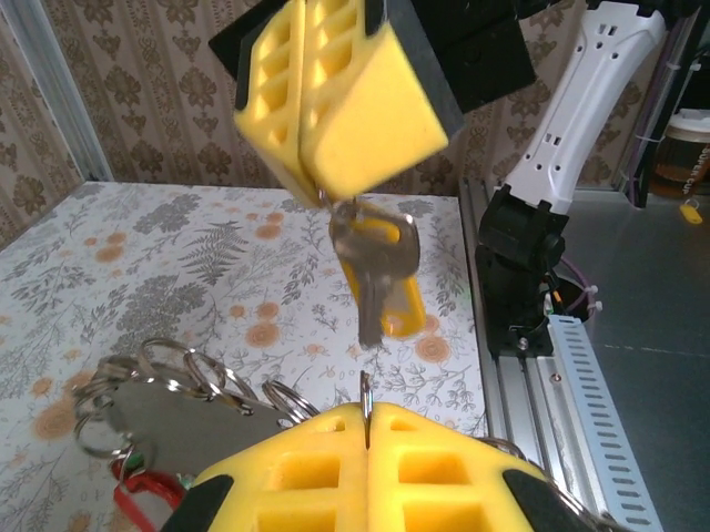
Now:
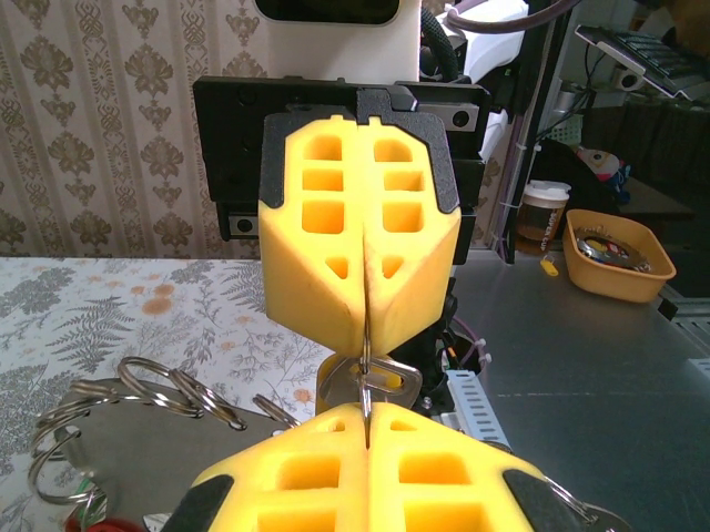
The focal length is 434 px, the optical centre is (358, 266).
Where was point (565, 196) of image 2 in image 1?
out of view
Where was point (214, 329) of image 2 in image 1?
[318, 256]
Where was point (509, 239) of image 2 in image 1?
[642, 180]
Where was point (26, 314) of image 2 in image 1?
[163, 232]
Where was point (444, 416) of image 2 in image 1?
[540, 359]
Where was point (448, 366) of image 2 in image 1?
[552, 310]
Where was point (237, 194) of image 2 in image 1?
moved
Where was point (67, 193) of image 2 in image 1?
[194, 126]
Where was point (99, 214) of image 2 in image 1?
[221, 146]
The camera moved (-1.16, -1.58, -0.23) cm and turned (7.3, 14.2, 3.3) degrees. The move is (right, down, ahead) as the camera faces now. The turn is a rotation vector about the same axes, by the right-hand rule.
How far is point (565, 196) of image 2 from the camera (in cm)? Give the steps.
Match in image 1: out of view, so can't triangulate
Depth ~ 80.6 cm
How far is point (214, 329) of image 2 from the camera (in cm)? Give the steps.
Match in image 1: (318, 256)
Lens distortion: small
Corrected for the turn = (318, 256) rotated by (-7.3, -14.2, -3.3) degrees = (205, 318)
Shift in y = 318 - 329 = -11 px
Pixels from centre = 318 - 266 = 52 px
Depth = (focal length * move down - pixels from centre * move ahead) / shift = (434 * (-1.58) - 52 * (-0.23)) / (-11) = (-685.72 - (-11.96)) / (-11) = -673.76 / (-11) = 61.3 cm
